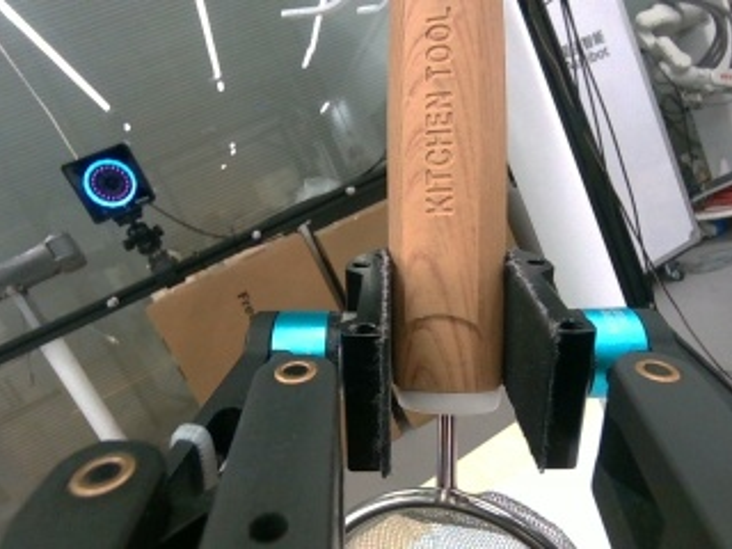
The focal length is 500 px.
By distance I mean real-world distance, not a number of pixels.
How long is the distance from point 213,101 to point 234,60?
8.83 inches

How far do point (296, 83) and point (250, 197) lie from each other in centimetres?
62.0

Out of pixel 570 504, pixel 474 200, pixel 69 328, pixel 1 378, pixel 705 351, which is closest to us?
pixel 474 200

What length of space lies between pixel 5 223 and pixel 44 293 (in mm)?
357

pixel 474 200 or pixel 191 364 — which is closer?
pixel 474 200

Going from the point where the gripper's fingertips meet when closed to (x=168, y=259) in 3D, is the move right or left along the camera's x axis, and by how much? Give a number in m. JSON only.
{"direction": "left", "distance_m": 0.456}

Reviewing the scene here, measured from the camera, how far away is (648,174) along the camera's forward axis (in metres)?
2.243

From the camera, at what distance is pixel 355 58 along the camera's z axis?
2.567 m

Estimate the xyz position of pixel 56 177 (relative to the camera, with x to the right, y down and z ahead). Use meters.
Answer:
(-1.425, -0.449, 2.361)

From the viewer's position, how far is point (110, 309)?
1.125 m

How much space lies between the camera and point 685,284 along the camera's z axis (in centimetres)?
213.6

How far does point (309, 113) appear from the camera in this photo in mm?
2551

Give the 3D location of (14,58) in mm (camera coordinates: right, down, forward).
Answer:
(-1541, -953, 2260)

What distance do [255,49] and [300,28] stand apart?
0.254 metres

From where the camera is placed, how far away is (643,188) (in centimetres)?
223.8

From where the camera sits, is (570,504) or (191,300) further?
(191,300)

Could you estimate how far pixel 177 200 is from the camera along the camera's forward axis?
246.5 cm

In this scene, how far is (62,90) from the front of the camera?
2.310 m

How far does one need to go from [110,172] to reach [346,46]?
1867 millimetres

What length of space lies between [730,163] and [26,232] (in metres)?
3.491

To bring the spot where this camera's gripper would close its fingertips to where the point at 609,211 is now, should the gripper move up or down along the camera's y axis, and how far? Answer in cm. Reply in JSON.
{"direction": "up", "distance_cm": 17.0}

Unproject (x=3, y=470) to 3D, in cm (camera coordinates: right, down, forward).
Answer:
(-175.6, 95.1, 250.1)

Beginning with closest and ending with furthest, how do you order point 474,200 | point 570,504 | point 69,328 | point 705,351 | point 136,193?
point 474,200
point 570,504
point 136,193
point 69,328
point 705,351

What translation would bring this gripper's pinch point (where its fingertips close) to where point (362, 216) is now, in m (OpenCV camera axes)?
(-0.025, -0.240, 1.882)

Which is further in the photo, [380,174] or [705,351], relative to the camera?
[705,351]

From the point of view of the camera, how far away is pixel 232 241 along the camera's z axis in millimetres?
1171

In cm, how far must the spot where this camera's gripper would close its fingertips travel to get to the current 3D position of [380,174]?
113.3
